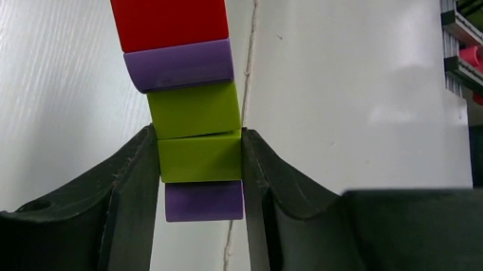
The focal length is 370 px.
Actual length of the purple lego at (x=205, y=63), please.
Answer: 1.2 inches
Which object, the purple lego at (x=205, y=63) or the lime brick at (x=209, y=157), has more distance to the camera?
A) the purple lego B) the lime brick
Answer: B)
